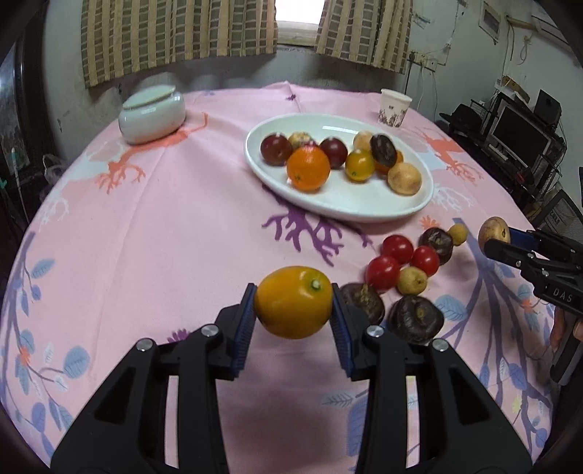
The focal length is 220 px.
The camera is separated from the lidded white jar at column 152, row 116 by twenty-eight centimetres.
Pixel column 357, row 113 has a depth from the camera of forty-four centimetres.
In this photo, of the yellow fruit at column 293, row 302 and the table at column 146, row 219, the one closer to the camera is the yellow fruit.
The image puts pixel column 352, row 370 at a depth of six centimetres.
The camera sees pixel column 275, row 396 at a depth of twelve centimetres.
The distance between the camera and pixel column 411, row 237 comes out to twenty-two centimetres.
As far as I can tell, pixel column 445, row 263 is twenty centimetres from the camera.
